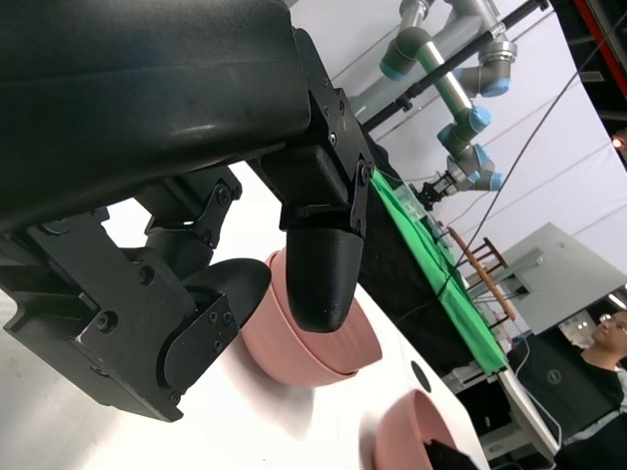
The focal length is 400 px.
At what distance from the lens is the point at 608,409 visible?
1.316 meters

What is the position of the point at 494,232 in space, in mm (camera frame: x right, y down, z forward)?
(1199, -20, 2594)

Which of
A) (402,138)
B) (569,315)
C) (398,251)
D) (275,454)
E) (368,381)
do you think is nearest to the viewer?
(275,454)

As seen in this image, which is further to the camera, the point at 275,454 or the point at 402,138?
the point at 402,138

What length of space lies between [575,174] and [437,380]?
2317 mm

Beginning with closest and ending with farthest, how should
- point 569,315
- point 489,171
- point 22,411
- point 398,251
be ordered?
point 22,411
point 398,251
point 569,315
point 489,171

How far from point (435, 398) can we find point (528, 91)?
7.747 feet

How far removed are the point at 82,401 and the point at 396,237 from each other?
0.918 m

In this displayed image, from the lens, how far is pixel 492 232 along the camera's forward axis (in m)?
2.595

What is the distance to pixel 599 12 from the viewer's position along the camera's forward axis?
260.7cm

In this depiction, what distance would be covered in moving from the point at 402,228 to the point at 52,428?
3.107ft

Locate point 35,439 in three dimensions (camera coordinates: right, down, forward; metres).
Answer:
(-0.113, 0.083, 0.161)

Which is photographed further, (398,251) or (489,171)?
(489,171)

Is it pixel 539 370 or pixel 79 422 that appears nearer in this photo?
pixel 79 422

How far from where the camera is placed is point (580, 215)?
8.295 feet

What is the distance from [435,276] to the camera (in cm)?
107.6

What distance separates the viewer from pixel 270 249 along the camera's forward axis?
47.0cm

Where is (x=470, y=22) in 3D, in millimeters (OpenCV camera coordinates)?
(1024, -1385, 2534)

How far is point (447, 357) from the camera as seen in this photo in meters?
1.169

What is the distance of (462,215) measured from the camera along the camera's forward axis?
2318mm

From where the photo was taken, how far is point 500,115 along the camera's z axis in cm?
244.5

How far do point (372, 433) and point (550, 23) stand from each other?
2734 mm

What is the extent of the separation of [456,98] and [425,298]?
1.168 meters
